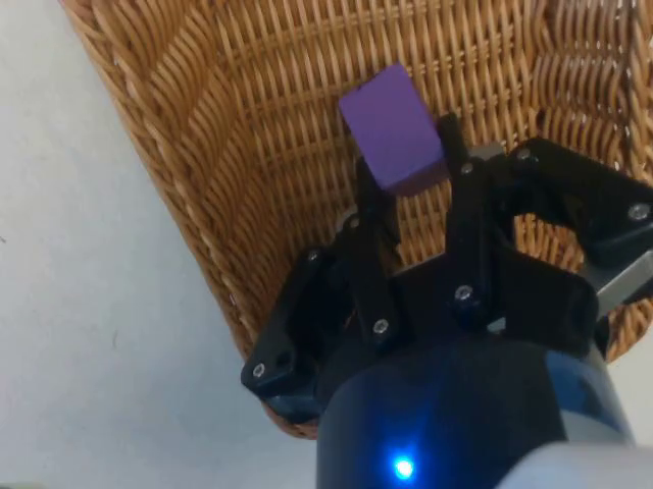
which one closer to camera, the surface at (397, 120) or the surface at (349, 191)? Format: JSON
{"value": "surface at (397, 120)"}
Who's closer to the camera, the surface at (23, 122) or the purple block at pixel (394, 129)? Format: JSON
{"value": "purple block at pixel (394, 129)"}
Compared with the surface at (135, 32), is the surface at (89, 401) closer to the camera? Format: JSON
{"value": false}
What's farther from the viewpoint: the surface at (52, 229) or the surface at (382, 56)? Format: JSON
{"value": "surface at (52, 229)"}
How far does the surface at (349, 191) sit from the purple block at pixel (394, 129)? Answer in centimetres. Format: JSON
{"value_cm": 6.2}
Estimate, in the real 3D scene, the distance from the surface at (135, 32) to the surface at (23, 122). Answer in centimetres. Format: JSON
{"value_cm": 11.0}
